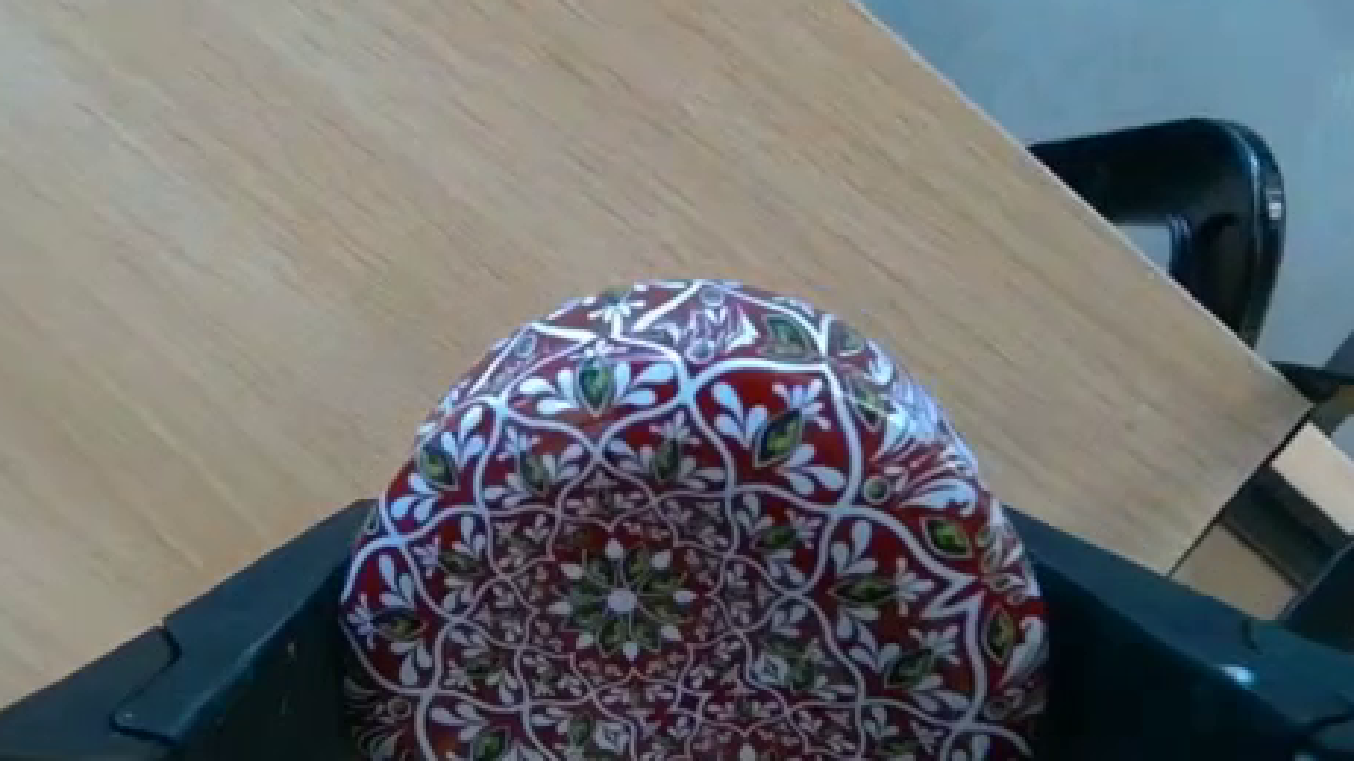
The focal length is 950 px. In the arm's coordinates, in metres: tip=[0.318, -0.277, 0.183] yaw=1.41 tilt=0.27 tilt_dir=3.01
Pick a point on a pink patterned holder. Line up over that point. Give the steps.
Pink patterned holder: pixel (691, 603)
Where the gripper would land: (690, 539)
Offset right in the picture ≈ -0.002 m
Offset up in the picture ≈ 0.003 m
Picture right, in the arm's axes = (cos(yaw), sin(yaw)) = (cos(1.41), sin(1.41)) = (0.160, 0.987)
Picture up, in the arm's axes = (-sin(yaw), cos(yaw)) = (-0.987, 0.160)
Move = offset right × picture right + offset up × picture up = -0.002 × (0.160, 0.987) + 0.003 × (-0.987, 0.160) = (-0.003, -0.001) m
Target = tip + move = (0.318, -0.277) + (-0.003, -0.001) = (0.315, -0.278) m
Length of the move = √((-0.003)² + (-0.001)²) = 0.003 m
Lined up already (within 0.02 m)? 0.003 < 0.02, so yes
